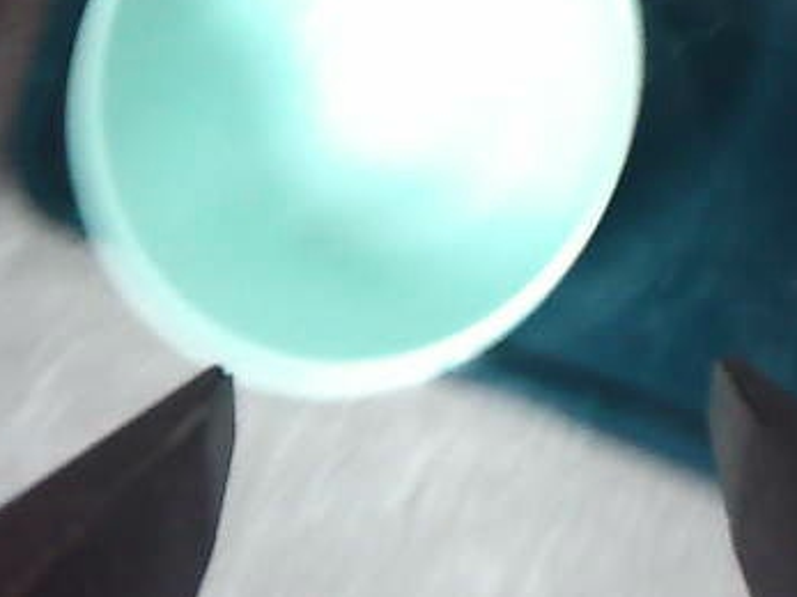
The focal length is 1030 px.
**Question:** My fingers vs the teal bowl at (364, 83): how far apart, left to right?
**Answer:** 2.8cm left

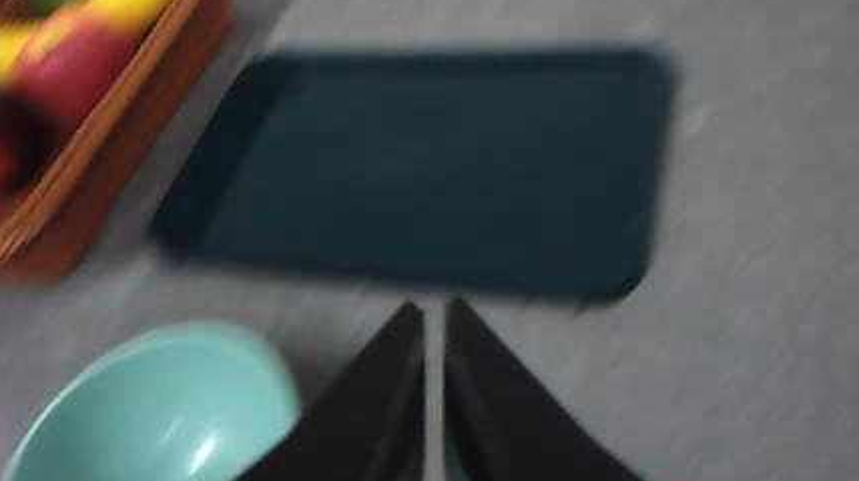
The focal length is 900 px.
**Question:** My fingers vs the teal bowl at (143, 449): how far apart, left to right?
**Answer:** 12.2cm left

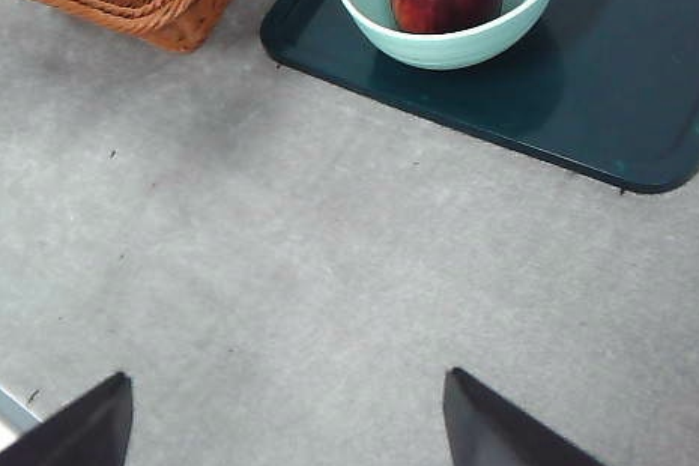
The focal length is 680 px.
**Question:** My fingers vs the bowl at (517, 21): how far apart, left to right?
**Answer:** 11.3cm right

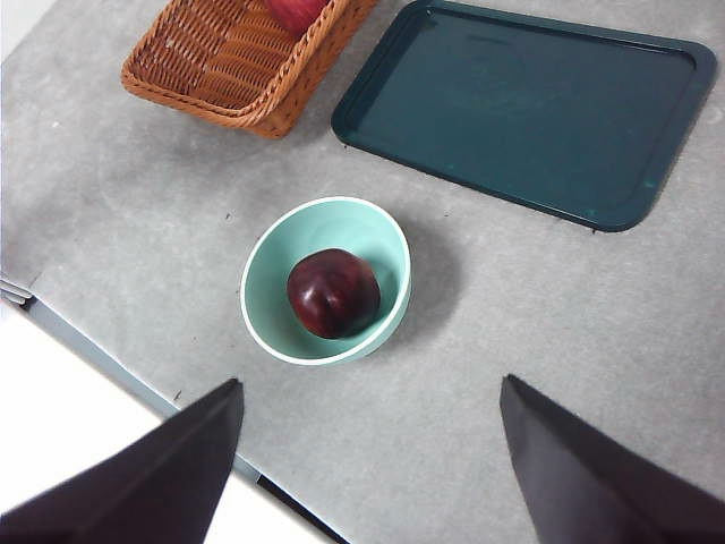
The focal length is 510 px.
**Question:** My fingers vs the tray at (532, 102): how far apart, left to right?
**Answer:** 12.6cm right

